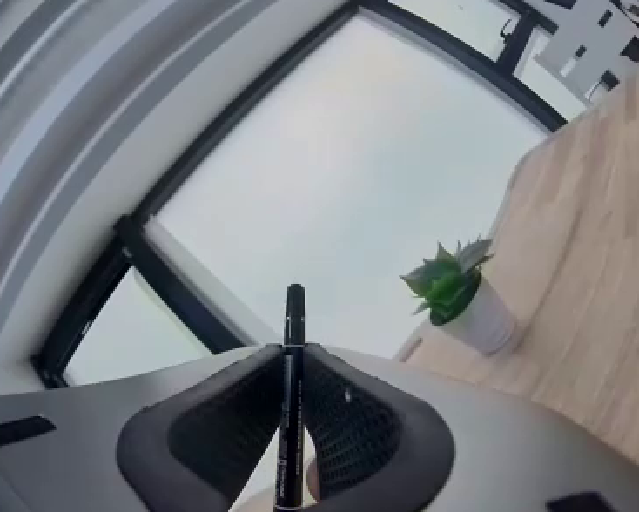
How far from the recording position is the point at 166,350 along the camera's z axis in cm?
94.5

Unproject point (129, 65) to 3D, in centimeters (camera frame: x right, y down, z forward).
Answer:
(-69.3, -69.0, 66.5)

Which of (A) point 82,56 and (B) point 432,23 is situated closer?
(A) point 82,56

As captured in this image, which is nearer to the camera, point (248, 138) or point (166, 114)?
point (166, 114)

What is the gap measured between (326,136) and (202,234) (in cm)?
66.1

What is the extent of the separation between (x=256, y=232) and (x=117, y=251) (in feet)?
2.013

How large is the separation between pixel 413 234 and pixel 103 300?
133.6cm

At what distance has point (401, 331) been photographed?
38.19 inches

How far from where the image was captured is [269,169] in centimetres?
102.4

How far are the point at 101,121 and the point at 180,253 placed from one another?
0.605 m

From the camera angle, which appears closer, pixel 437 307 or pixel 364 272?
pixel 437 307

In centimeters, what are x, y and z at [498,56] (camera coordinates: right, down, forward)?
(99.0, -101.2, 102.6)

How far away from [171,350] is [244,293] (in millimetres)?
391

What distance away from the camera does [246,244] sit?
1000mm

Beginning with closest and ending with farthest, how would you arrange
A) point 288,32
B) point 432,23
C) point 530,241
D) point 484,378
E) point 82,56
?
point 484,378 → point 530,241 → point 82,56 → point 288,32 → point 432,23

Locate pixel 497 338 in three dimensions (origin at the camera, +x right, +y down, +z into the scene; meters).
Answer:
(0.259, 0.125, 0.349)

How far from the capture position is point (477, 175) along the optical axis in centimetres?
102.0

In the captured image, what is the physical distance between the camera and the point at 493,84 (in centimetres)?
102.6

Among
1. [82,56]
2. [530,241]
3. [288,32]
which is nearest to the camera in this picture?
[530,241]

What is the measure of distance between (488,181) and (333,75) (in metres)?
0.851

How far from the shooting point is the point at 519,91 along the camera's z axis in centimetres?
96.9

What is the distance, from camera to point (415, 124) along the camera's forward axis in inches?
41.00

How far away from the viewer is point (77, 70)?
1.656 ft
